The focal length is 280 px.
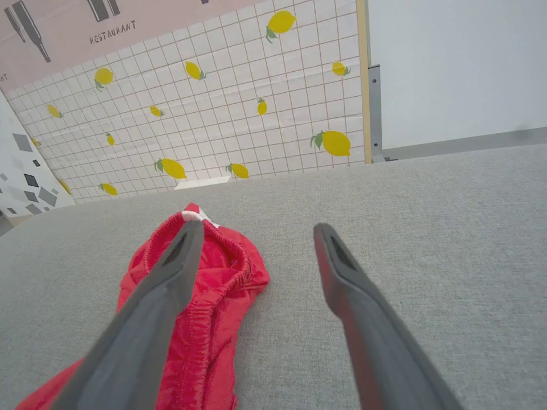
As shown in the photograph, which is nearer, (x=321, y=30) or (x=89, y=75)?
(x=321, y=30)

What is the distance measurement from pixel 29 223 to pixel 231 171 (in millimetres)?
611

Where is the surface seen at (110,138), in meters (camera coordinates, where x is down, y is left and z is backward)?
(-0.248, 0.606, -0.996)

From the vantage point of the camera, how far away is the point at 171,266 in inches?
3.26

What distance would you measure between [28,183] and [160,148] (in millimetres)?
755

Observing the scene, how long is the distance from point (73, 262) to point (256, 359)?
281 millimetres

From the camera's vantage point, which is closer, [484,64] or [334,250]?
[334,250]

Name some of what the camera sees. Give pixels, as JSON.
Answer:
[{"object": "garment", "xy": [213, 296]}]

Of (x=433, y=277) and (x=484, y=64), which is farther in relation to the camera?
(x=484, y=64)

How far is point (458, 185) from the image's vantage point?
313 millimetres

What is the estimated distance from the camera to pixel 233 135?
92.5cm

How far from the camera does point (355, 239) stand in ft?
0.880

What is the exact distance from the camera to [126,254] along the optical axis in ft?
1.056

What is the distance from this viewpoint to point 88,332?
0.234m

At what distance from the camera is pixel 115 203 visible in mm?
480

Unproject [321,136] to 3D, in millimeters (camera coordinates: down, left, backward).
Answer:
(-210, -149, -885)

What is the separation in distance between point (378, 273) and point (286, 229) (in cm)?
10.3

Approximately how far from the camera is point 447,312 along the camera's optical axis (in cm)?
19.4
